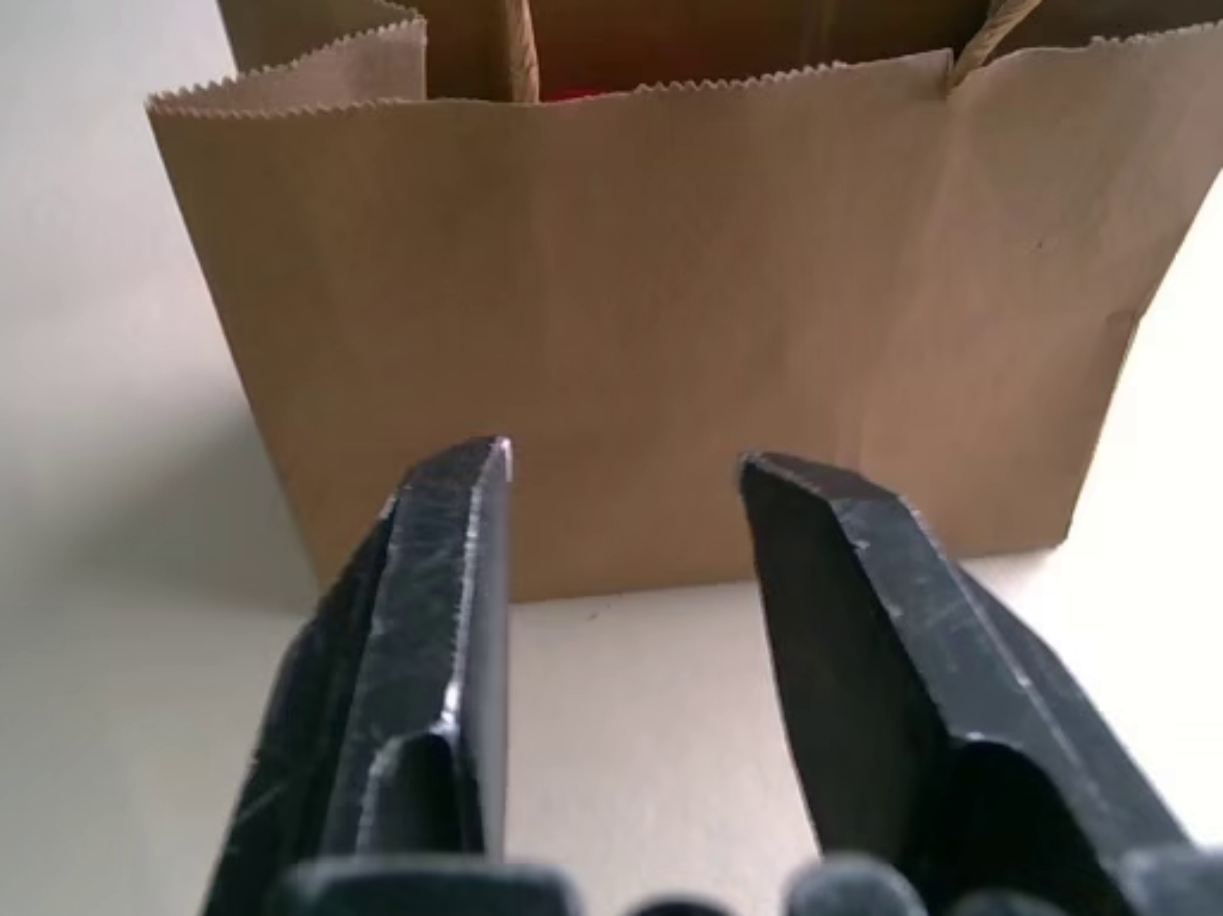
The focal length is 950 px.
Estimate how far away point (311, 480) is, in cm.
20.7
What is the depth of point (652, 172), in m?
0.165
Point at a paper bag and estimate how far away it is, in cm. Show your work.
Pixel: (885, 270)
Opposite edges: (204, 271), (1201, 203)
Apparent span = sqrt((1201 - 204)^2 + (271 - 203)^2) = 999 px
Physical span ≈ 19.1 cm
Depth = focal length * physical span / apparent span = 950 * 19.1 / 999 = 18.2 cm
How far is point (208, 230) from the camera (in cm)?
16.6
